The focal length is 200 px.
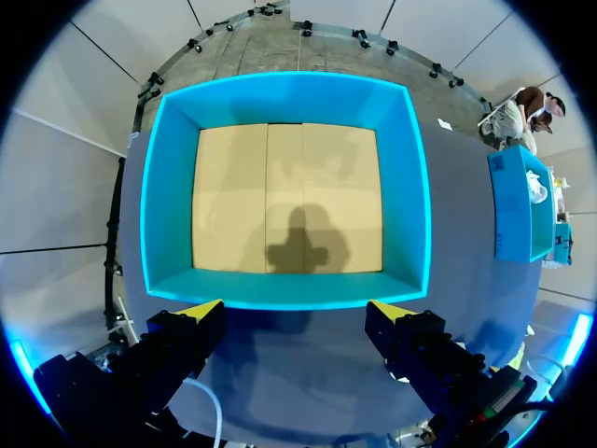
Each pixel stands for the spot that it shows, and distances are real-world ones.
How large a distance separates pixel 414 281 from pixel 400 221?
0.095m

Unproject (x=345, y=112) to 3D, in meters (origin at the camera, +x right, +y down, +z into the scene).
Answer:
(0.085, -0.202, 0.294)

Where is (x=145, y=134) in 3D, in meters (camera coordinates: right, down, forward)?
(-0.378, -0.234, 0.342)

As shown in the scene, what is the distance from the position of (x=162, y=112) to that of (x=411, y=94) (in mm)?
1748

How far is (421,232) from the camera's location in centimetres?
21.6

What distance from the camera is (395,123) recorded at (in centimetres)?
25.1

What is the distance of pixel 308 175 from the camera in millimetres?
340

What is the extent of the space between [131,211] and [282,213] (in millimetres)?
360

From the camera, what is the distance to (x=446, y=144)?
13.62 inches

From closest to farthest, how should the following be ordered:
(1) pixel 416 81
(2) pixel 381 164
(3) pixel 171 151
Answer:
1. (3) pixel 171 151
2. (2) pixel 381 164
3. (1) pixel 416 81

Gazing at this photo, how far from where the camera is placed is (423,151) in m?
0.206

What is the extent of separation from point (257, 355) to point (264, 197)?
31.7 cm

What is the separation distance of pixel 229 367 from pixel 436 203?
1.896 feet

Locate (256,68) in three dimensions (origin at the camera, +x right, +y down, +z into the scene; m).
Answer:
(-0.318, -1.247, 1.140)

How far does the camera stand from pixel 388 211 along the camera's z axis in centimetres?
31.6

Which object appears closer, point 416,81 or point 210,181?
point 210,181

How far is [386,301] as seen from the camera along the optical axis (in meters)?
0.203

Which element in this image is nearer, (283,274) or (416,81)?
(283,274)

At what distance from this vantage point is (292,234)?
340 mm

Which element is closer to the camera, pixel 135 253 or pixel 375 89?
pixel 375 89

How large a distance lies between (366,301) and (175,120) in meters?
0.385

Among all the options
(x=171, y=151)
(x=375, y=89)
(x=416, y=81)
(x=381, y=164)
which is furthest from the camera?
(x=416, y=81)

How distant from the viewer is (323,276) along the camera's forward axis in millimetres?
321
